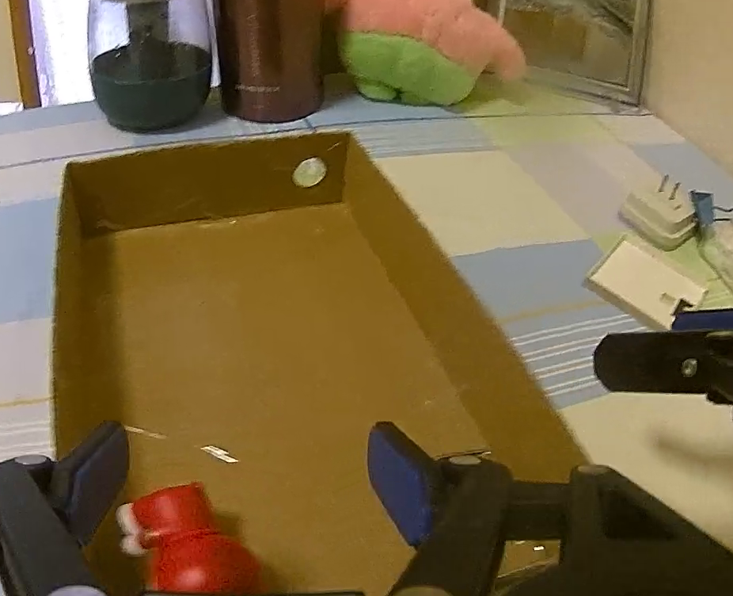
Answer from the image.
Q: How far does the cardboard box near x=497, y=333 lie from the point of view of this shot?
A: 29.0 centimeters.
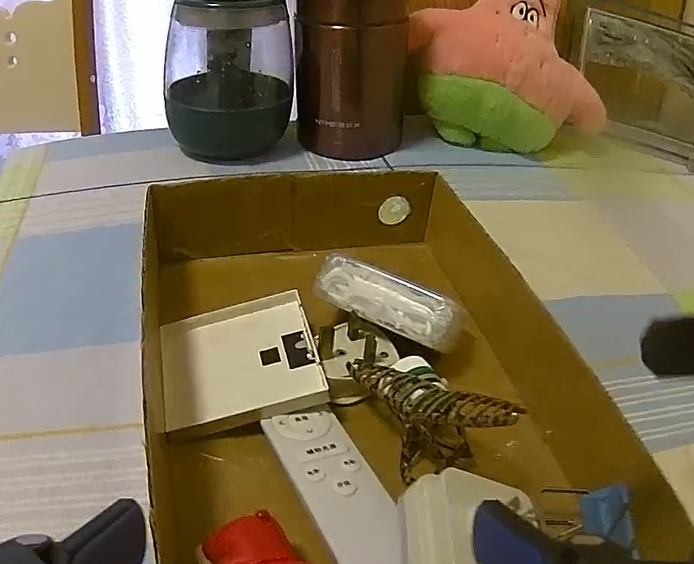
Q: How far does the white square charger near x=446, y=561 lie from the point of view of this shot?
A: 21.0 centimeters.
